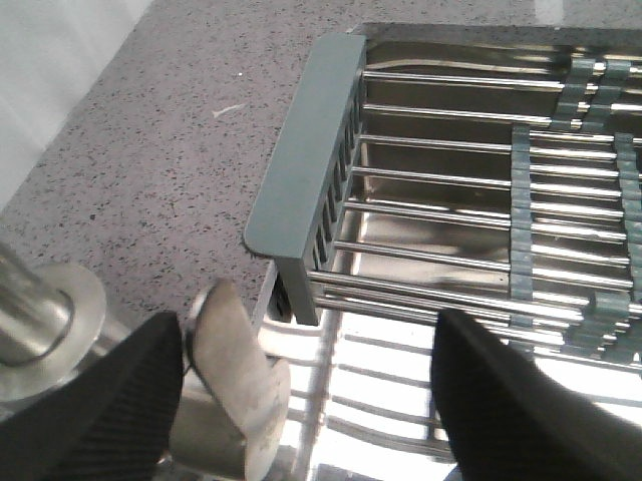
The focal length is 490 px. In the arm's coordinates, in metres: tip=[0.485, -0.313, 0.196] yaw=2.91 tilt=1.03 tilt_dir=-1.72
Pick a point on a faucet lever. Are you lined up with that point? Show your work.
Faucet lever: at (236, 385)
Where the gripper would land if it went straight down: (336, 441)
Error right in the image ~ -0.022 m
Error up in the image ~ -0.004 m
Image right, in the arm's axes = (cos(yaw), sin(yaw)) = (cos(2.91), sin(2.91)) = (-0.973, 0.230)
Image up, in the arm's axes = (-sin(yaw), cos(yaw)) = (-0.230, -0.973)
Move = error right * image right + error up * image up = -0.022 * (-0.973, 0.230) + (-0.004) * (-0.230, -0.973) = (0.022, -0.001) m
Target = tip + move = (0.485, -0.313) + (0.022, -0.001) = (0.507, -0.314) m
Length of the move = sqrt(0.022**2 + (-0.001)**2) = 0.022 m
Lined up (within 0.02 m)? 0.022 >= 0.02, so no
